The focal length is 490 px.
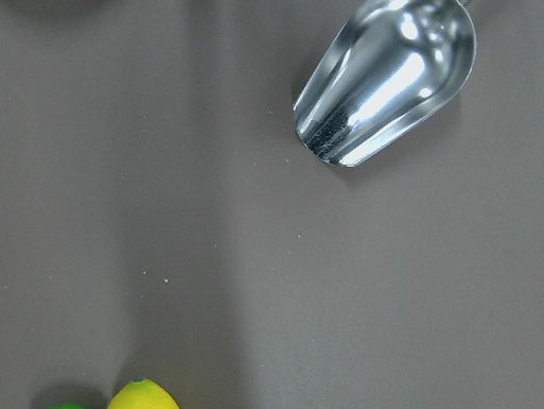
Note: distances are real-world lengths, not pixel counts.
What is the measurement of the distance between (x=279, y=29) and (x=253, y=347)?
0.868 ft

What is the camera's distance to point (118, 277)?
0.41 m

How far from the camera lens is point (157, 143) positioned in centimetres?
41.0

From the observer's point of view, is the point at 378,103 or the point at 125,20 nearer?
the point at 378,103

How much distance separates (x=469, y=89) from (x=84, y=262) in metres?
0.35

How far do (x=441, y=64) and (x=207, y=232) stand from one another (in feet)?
0.74

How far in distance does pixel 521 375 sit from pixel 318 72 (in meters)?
0.29

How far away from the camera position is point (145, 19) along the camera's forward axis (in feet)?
1.34

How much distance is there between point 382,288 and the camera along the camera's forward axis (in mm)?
403

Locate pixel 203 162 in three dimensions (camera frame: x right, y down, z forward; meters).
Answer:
(-0.058, -0.035, 0.408)

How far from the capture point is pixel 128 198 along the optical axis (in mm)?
411

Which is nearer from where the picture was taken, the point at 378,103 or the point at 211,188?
the point at 378,103

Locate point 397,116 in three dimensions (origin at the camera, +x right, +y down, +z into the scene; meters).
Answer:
(0.095, -0.067, 0.378)

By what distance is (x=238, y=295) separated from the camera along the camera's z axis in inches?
16.05

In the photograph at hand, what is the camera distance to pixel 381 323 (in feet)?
1.32

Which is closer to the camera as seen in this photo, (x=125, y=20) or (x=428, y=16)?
(x=428, y=16)

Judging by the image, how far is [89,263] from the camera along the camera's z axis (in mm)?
413

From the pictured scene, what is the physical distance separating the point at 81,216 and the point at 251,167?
151 millimetres

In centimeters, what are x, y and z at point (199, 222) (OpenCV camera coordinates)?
(-6.0, 1.5, 40.9)

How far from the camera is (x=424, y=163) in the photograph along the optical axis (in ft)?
1.32

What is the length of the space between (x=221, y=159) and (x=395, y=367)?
0.727 ft
